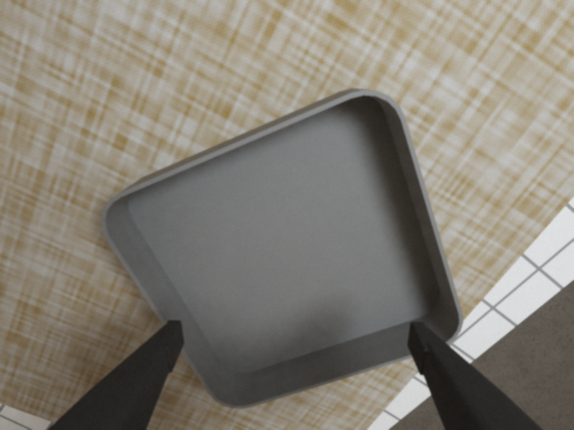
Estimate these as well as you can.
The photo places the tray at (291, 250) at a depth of 22cm.
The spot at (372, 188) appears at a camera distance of 20cm.
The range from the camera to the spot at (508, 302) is 23cm.
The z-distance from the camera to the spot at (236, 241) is 21cm.
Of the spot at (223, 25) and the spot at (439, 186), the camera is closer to the spot at (223, 25).
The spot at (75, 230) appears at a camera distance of 21cm.
